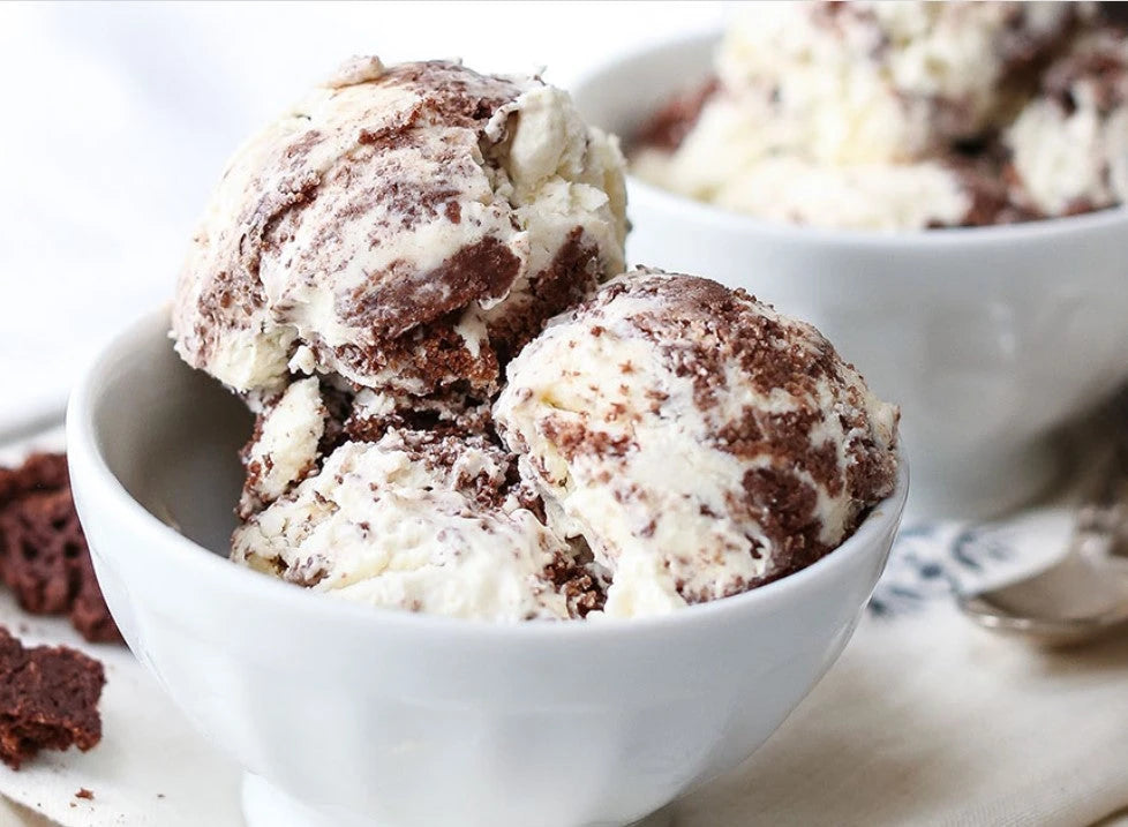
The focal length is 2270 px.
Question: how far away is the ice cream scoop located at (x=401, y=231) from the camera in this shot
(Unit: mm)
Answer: 298

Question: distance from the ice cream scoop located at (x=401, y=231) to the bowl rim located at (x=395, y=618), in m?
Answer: 0.057

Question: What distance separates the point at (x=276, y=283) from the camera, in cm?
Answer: 30.2

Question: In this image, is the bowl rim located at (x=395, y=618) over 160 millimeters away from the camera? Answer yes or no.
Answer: yes

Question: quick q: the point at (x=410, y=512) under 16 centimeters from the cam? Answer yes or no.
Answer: no

